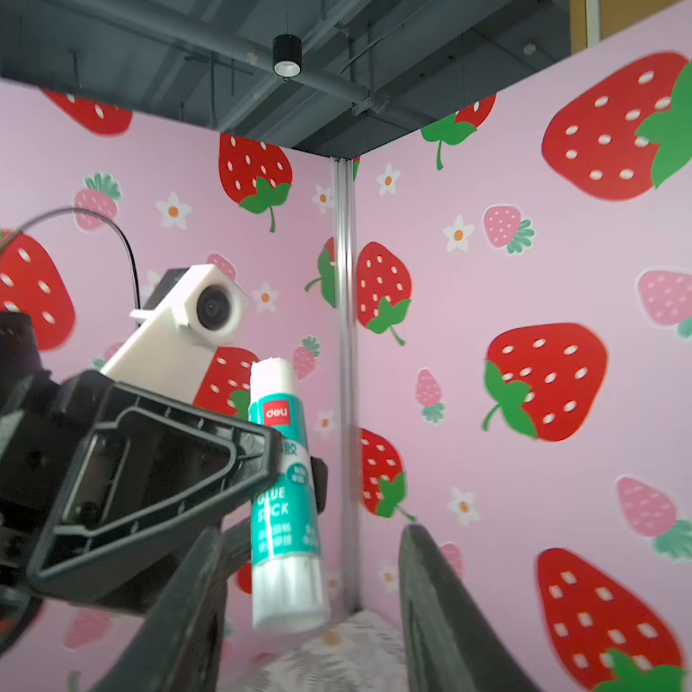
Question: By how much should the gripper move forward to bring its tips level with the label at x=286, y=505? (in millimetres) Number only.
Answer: 17

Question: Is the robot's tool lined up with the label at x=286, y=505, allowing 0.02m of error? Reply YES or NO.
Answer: YES

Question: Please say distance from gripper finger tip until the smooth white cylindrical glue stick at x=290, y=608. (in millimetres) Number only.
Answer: 14

